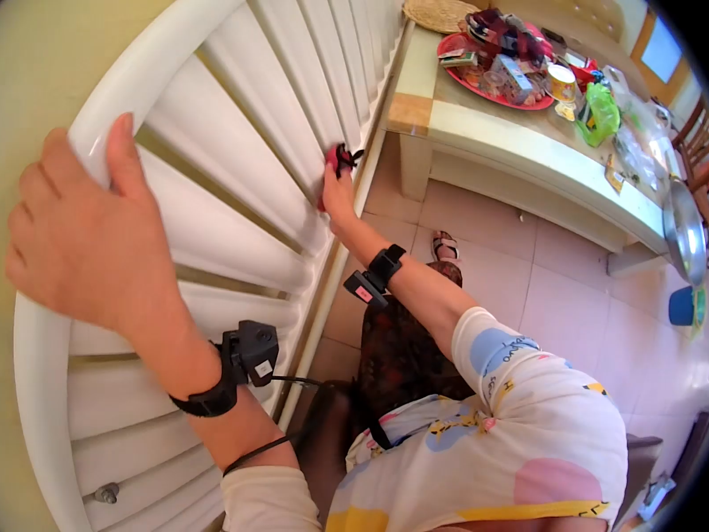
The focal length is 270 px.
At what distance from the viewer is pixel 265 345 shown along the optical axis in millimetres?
187

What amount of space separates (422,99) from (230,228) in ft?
1.831

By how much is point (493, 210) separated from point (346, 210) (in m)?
0.827

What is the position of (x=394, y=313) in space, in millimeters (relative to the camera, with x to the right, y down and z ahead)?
(81, 95, 546)

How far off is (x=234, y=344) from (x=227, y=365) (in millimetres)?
20

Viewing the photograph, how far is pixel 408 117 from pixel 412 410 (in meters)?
0.614

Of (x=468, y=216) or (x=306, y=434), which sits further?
(x=468, y=216)

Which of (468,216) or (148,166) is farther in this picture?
(468,216)

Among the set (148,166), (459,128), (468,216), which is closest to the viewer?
(148,166)

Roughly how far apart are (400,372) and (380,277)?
242 millimetres

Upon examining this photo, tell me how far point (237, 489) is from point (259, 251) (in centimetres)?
27.9

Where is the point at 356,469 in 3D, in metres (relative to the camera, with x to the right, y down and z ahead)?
(0.010, 0.251, 0.270)

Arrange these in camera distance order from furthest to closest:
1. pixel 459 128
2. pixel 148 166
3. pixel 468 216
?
pixel 468 216 → pixel 459 128 → pixel 148 166

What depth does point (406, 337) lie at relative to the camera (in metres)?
0.529

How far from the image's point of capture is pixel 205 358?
0.502ft

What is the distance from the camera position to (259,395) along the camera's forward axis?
19.64 inches

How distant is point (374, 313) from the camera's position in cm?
56.2

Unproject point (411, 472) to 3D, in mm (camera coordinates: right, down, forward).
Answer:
(62, 198, 205)

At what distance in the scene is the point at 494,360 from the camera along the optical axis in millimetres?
238

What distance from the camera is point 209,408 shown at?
161 millimetres

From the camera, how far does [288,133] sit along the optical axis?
0.308 meters

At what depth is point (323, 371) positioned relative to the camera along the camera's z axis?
92.0 centimetres

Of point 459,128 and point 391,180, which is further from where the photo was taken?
point 391,180
